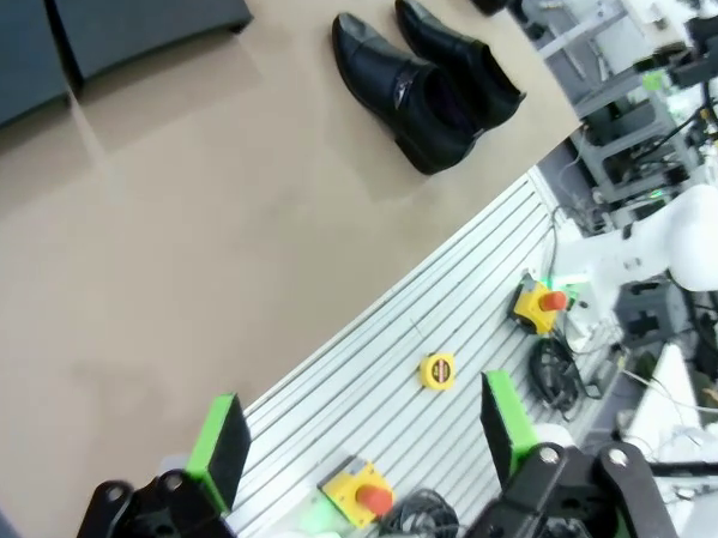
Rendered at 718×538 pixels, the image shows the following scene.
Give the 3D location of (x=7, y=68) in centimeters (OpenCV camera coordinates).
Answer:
(-33.8, -19.3, 28.7)

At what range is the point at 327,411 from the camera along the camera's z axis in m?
0.607

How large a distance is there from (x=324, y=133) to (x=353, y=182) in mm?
73

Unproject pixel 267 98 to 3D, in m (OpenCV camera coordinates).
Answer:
(-0.112, -0.210, 0.504)

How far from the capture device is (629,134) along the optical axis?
6.852 ft

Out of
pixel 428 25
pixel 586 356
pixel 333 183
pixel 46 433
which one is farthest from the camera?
pixel 586 356

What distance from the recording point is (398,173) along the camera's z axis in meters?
0.576

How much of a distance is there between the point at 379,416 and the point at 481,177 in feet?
1.319

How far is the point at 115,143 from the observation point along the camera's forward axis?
404mm

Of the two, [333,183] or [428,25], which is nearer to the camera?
[333,183]

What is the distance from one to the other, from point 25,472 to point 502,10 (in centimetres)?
107.8

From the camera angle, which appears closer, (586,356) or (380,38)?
(380,38)

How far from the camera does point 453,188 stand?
24.43 inches

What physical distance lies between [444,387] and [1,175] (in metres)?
0.679

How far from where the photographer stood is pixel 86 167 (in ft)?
1.264

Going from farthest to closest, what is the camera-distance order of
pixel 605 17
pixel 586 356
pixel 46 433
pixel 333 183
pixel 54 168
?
pixel 605 17
pixel 586 356
pixel 333 183
pixel 54 168
pixel 46 433

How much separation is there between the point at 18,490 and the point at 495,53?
100.1 centimetres

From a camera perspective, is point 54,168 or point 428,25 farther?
point 428,25

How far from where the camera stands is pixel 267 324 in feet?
1.478

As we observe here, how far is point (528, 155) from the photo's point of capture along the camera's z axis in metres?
0.734

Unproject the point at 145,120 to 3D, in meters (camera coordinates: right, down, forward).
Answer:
(-0.237, -0.165, 0.425)

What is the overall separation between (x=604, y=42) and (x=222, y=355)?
3.966 m

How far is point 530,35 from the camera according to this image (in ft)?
8.835
